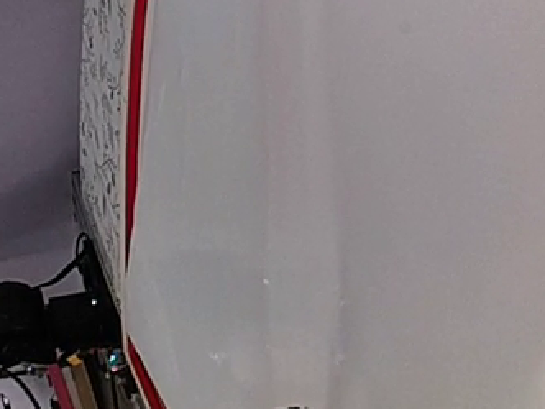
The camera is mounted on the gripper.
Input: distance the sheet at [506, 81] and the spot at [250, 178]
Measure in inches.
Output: ~5.2 in
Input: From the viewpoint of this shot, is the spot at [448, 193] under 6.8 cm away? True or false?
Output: False
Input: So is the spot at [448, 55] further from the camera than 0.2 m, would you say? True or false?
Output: False
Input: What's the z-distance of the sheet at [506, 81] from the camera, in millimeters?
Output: ~106 mm
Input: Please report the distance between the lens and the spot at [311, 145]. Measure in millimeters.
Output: ~179 mm
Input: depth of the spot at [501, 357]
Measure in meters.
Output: ~0.117 m
